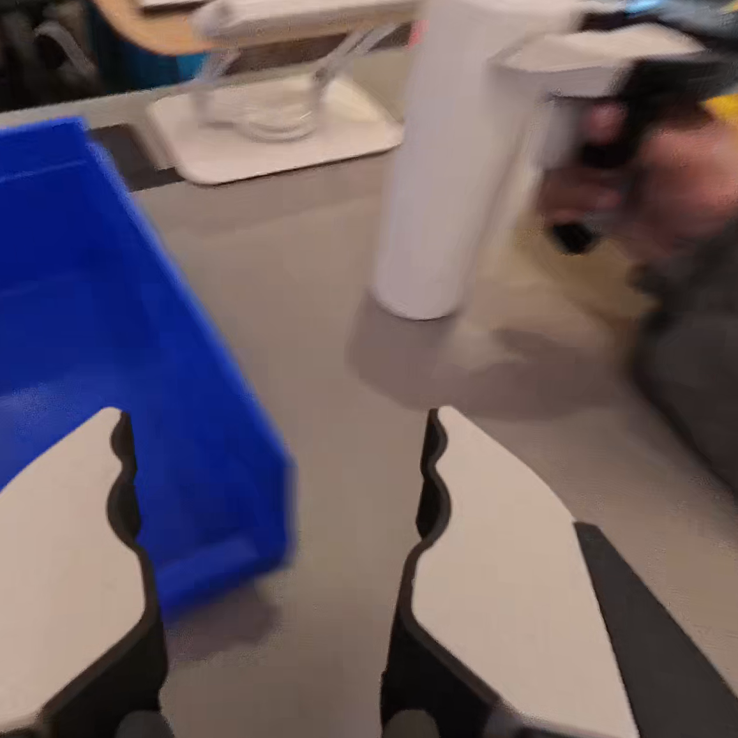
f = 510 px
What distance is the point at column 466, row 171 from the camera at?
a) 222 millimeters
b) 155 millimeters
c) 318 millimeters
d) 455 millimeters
c
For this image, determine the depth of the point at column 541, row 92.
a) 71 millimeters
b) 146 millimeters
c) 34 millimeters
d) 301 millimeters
d
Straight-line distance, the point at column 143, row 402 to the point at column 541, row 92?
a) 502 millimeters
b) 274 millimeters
b
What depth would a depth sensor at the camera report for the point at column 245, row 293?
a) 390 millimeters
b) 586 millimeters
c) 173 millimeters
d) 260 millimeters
a
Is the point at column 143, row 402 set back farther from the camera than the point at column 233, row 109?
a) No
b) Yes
a
